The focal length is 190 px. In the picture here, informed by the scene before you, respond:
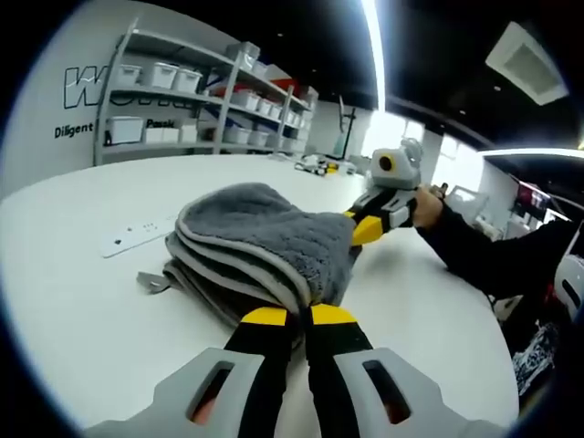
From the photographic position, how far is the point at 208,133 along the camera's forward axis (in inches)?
101.54

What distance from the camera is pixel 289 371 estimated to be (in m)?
0.111

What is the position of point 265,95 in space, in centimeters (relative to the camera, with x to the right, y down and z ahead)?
(-59.4, -244.0, 325.7)

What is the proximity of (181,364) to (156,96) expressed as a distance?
252.6 cm

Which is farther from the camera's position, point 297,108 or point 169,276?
point 297,108

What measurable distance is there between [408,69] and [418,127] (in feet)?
8.598

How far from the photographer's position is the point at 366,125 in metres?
4.990

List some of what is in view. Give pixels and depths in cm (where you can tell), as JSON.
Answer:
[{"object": "white table", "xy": [81, 292]}, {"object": "grey towel", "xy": [265, 239]}, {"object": "white strip", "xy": [137, 234], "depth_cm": 20.2}]

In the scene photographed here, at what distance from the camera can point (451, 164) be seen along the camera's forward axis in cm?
426.0

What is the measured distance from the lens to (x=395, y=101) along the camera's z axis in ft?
12.720

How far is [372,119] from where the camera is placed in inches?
192.47

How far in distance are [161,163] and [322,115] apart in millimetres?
5541

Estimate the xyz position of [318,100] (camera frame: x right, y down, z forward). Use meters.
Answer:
(0.668, -3.570, 5.089)

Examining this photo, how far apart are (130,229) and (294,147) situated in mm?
4528

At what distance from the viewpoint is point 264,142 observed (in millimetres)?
3231

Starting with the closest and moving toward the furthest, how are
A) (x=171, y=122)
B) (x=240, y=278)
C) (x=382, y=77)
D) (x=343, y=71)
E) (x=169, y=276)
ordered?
(x=240, y=278) → (x=169, y=276) → (x=171, y=122) → (x=382, y=77) → (x=343, y=71)

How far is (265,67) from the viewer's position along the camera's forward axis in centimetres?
230.6

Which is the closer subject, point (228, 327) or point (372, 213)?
point (228, 327)
